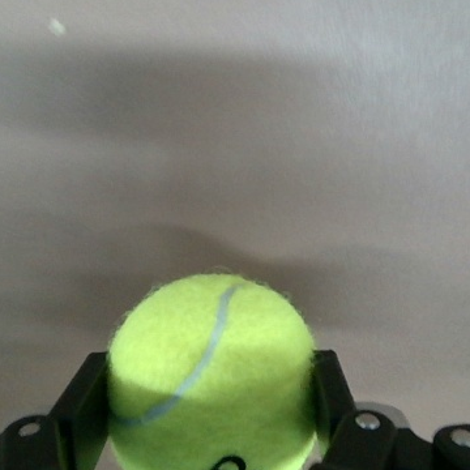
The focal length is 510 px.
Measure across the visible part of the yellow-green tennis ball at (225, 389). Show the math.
Physical size ≈ 5.5 cm
Opposite edges: (109, 389), (310, 389)
Apparent size = 310 - 109 = 201 px
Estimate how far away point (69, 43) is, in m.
0.201
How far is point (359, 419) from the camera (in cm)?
11.4
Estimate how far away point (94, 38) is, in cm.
20.0
